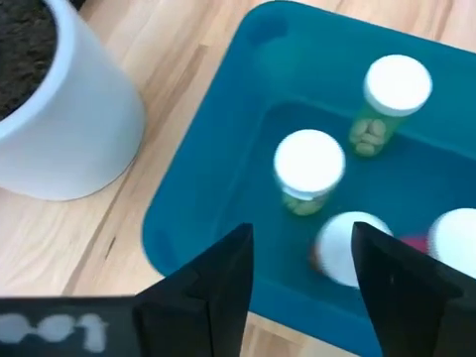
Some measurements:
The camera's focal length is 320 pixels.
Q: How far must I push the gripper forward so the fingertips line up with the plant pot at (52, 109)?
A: 3.8 cm
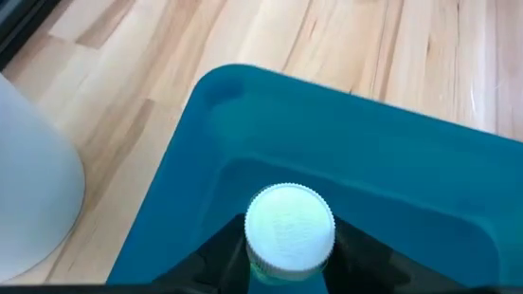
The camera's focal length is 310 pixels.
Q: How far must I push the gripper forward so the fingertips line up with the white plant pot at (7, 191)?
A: 1.3 cm
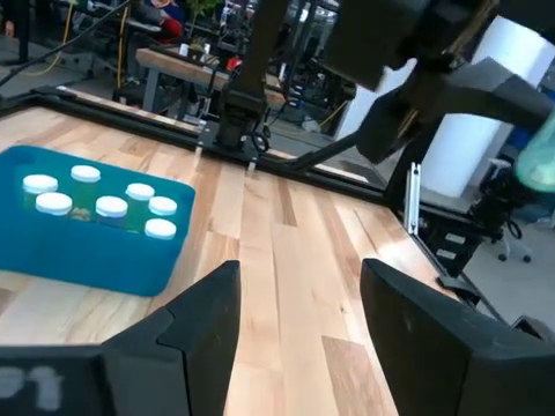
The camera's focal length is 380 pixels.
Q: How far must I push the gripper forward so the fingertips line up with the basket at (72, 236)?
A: 17.8 cm
